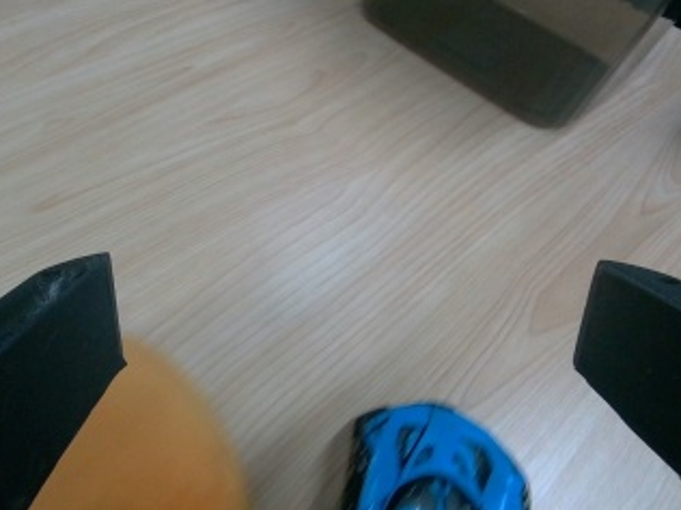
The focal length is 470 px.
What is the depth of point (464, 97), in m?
0.341
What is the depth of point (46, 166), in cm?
27.6
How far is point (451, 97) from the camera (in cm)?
34.0
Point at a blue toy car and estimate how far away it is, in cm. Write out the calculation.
Position in the image: (432, 468)
Edge pixels: (350, 459), (509, 459)
Size in the image = 509 - 350 = 159 px
Actual size: about 6.2 cm
Depth = focal length * actual size / size in the image = 470 * 6.2 / 159 = 18.3 cm
